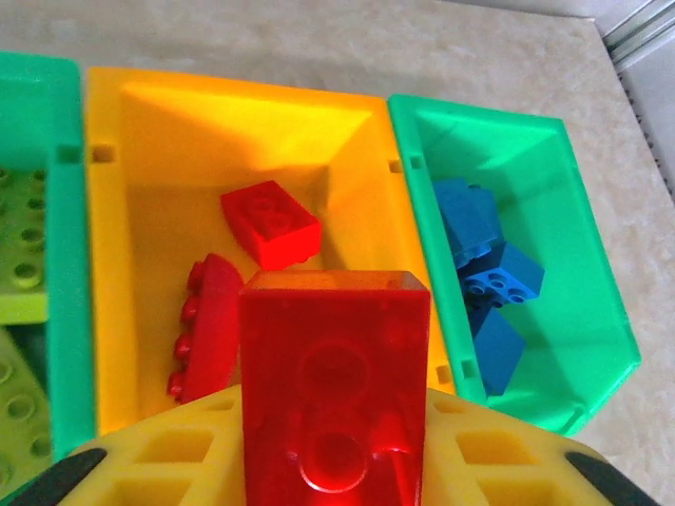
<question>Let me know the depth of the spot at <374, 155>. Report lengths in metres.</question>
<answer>Approximately 0.182m.</answer>
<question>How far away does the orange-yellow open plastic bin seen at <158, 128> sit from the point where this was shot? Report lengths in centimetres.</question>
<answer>16.0cm or so.</answer>
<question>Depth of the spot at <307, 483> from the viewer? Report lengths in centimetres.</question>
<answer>Its depth is about 6.7cm.</answer>
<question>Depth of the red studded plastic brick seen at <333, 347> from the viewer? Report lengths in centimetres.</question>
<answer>Approximately 6.5cm.</answer>
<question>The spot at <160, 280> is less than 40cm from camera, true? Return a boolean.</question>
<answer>True</answer>
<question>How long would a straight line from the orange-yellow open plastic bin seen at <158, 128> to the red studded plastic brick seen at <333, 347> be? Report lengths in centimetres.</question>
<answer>Roughly 13.3cm in a straight line.</answer>
